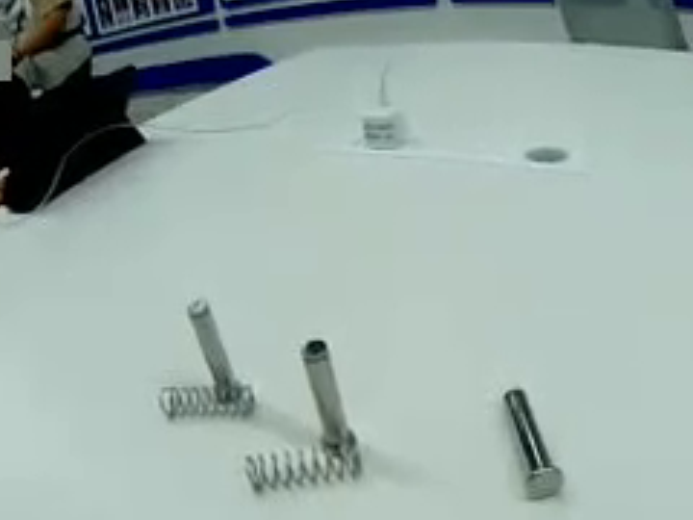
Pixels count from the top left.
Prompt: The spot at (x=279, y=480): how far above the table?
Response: Its height is 0.0 inches.

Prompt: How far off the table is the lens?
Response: The camera is at 8.1 inches.

